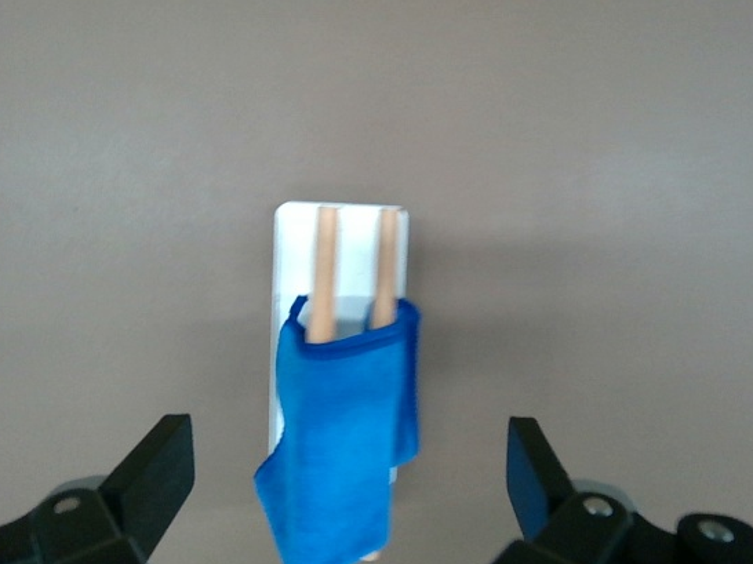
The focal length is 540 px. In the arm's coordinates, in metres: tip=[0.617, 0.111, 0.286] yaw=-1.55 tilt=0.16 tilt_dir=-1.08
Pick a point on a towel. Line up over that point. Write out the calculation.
Towel: pixel (346, 443)
Going straight down, the gripper lands at: (330, 348)
Gap right in the picture ≈ 0.009 m
Gap up in the picture ≈ -0.061 m
Picture right, in the arm's axes = (cos(yaw), sin(yaw)) = (cos(-1.55), sin(-1.55)) = (0.021, -1.000)
Picture up, in the arm's axes = (-sin(yaw), cos(yaw)) = (1.000, 0.021)
Move = gap right × picture right + gap up × picture up = 0.009 × (0.021, -1.000) + (-0.061) × (1.000, 0.021) = (-0.061, -0.010) m
New position = tip + move = (0.617, 0.111) + (-0.061, -0.010) = (0.556, 0.101) m
Length of the move = √((-0.061)² + (-0.010)²) = 0.062 m
Lined up before moving (within 0.02 m)? 0.062 ≥ 0.02, so no
